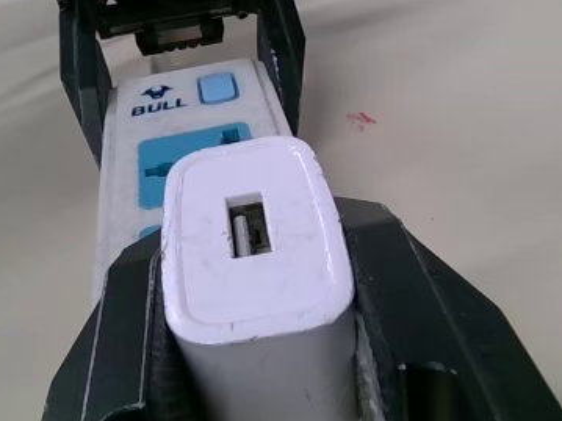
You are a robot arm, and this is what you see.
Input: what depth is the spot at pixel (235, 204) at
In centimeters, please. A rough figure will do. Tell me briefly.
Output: The depth of the spot at pixel (235, 204) is 8 cm.
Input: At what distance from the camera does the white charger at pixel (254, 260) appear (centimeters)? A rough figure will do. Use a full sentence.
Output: The camera depth at the white charger at pixel (254, 260) is 7 cm.
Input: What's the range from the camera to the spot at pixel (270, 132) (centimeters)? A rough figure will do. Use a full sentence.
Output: The spot at pixel (270, 132) appears at a camera distance of 18 cm.
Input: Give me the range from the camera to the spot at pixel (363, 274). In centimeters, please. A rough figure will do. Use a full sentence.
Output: The camera depth at the spot at pixel (363, 274) is 7 cm.
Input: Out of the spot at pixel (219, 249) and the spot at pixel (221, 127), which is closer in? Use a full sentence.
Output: Of the spot at pixel (221, 127) and the spot at pixel (219, 249), the one nearer the lens is the spot at pixel (219, 249).
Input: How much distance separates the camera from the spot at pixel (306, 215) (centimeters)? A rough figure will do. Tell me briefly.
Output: The spot at pixel (306, 215) sits 8 cm from the camera.
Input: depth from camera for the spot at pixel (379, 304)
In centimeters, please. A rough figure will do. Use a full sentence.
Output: Measured from the camera, the spot at pixel (379, 304) is 7 cm away.
